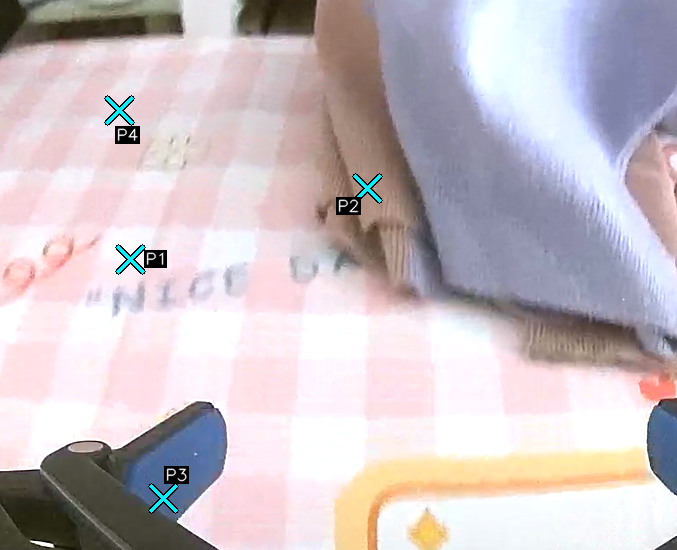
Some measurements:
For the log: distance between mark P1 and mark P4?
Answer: Estimated: 14.4 cm.
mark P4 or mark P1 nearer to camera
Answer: I'd say mark P1.
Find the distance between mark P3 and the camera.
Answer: About 11.2 cm.
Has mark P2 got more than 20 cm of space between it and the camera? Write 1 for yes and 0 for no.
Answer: 1
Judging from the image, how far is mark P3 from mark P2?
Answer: Roughly 19.5 cm.
